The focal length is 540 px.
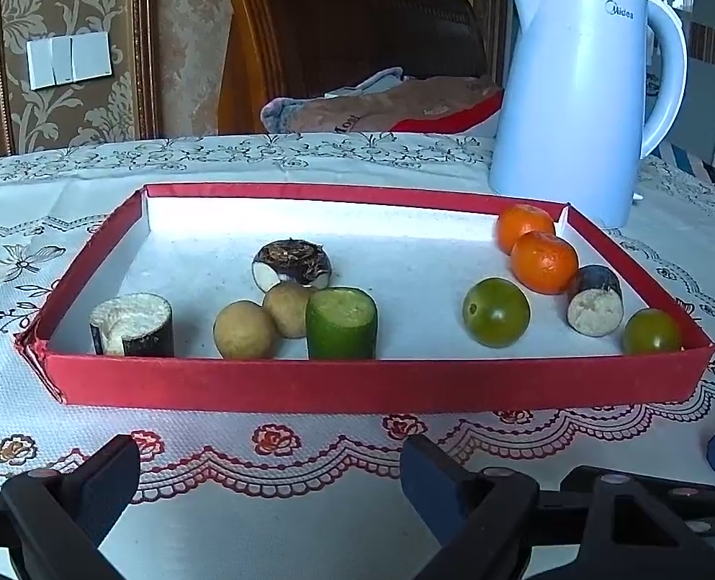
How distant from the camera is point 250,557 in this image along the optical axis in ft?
0.507

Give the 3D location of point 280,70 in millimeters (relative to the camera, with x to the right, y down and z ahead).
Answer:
(-170, -527, 1207)

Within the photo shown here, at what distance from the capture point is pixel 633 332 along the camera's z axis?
0.261 metres

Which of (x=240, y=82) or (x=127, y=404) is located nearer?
(x=127, y=404)

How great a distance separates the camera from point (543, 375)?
214 mm

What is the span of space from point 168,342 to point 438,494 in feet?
0.470

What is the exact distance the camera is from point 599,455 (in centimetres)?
21.0

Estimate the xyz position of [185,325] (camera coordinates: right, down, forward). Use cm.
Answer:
(-8.7, 1.8, 26.3)

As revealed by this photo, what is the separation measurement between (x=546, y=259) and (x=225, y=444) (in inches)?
8.60

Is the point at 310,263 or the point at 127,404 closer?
the point at 127,404

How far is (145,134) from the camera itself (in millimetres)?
1023

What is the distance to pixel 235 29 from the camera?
3.712 ft

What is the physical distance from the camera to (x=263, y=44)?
1.144m

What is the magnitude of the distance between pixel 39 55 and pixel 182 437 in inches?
33.97

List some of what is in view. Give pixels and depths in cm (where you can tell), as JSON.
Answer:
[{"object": "white electric kettle", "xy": [583, 96], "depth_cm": 42.6}, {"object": "dark water chestnut", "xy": [293, 263]}, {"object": "shallow red tray", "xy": [378, 387], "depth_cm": 20.9}, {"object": "wooden chair", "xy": [342, 31], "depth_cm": 143.7}]

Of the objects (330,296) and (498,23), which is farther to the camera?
(498,23)

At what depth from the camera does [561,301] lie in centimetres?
31.9

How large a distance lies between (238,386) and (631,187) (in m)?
0.441
